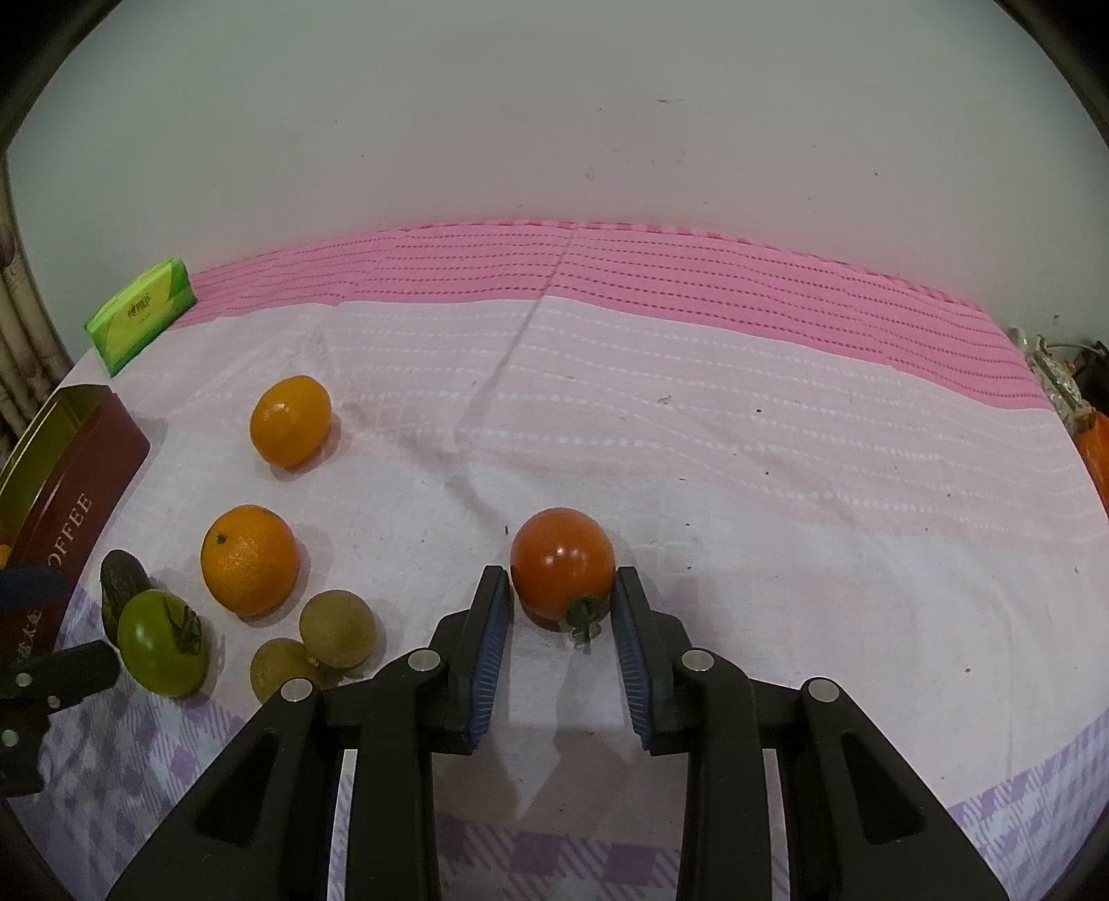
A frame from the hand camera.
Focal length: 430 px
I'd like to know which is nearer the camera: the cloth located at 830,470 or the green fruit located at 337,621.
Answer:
The green fruit
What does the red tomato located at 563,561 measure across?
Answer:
2.9 cm
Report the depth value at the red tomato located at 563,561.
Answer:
10.6 cm
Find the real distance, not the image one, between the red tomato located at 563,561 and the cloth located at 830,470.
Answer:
12.6 cm
